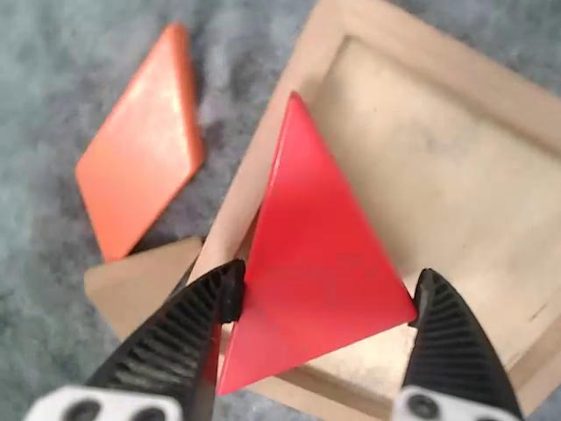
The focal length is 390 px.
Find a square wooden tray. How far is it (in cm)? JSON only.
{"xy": [491, 79], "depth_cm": 10.4}
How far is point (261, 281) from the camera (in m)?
0.109
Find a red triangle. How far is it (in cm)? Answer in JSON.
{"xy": [307, 237], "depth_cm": 10.3}
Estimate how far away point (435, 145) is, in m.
0.113
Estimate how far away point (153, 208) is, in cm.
11.7
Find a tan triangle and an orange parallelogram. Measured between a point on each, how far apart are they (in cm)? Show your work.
Tan triangle: pixel (140, 285), depth ≈ 13.1 cm
Orange parallelogram: pixel (140, 167), depth ≈ 11.2 cm
Offset across the image ≈ 3.8 cm
Depth offset = 13.1 − 11.2 = 1.9 cm
Total distance = √(offset across the image² + depth offset²) = √(3.8² + 1.9²) = 4.2 cm
